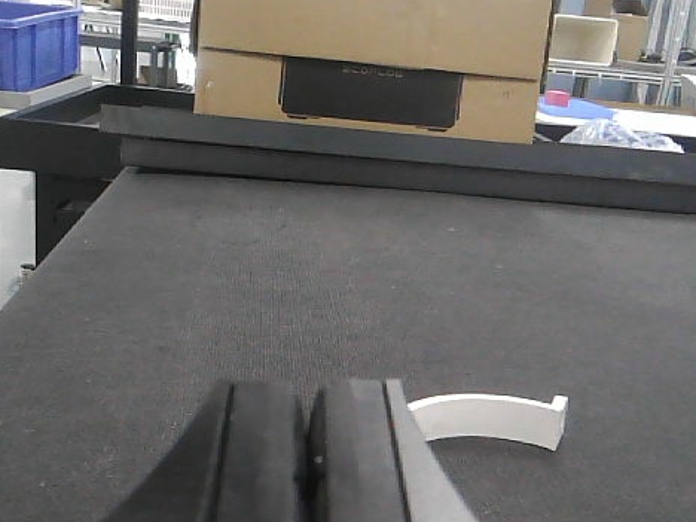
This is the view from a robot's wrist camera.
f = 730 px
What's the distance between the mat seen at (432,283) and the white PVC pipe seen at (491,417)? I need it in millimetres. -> The distance is about 236 millimetres.
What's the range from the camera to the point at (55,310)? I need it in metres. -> 0.534 metres from the camera.
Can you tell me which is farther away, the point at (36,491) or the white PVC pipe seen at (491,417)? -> The white PVC pipe seen at (491,417), by depth.
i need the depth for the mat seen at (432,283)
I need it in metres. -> 0.670 metres or so.
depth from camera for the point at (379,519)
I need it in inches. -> About 3.2 inches.
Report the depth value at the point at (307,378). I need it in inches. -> Approximately 19.1 inches.
